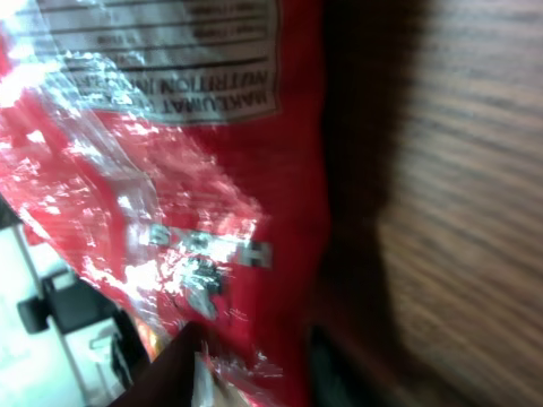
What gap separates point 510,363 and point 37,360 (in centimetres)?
328.4

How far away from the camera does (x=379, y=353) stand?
0.295ft

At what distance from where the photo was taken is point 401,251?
2.96 inches

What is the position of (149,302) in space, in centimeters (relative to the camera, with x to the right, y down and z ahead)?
(-3.1, 2.5, 9.2)

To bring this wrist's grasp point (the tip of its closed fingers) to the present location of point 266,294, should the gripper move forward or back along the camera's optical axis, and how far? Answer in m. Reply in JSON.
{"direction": "back", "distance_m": 0.024}

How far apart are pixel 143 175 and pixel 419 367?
0.072 metres

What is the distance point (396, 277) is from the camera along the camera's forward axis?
78mm

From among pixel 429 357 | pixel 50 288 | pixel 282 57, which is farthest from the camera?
pixel 50 288

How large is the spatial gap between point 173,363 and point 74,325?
107.26 inches

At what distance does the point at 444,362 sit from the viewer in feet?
0.246

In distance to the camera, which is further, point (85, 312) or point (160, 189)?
point (85, 312)

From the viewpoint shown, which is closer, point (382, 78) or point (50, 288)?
point (382, 78)

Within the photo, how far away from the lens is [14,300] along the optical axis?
2370 mm

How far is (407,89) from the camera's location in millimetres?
63

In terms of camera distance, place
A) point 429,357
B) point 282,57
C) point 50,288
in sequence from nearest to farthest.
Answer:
point 282,57
point 429,357
point 50,288

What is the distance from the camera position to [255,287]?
0.070m

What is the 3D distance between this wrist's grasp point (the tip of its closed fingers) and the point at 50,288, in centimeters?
255.6

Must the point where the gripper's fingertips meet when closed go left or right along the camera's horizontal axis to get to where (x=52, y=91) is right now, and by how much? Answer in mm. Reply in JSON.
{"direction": "left", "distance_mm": 37}

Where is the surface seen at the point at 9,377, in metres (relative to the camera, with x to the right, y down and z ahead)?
(-1.904, 1.263, 2.547)

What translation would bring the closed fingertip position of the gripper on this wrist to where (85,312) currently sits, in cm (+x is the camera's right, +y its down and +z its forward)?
(-121.6, 68.2, 224.2)

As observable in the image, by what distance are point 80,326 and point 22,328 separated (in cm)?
48.6

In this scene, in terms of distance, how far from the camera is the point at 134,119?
0.207ft

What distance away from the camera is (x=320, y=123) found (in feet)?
0.268

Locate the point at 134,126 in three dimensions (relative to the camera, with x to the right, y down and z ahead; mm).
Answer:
(-25, -14, 64)

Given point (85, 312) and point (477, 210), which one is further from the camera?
point (85, 312)

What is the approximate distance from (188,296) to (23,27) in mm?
61

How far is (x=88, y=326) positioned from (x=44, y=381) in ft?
2.523
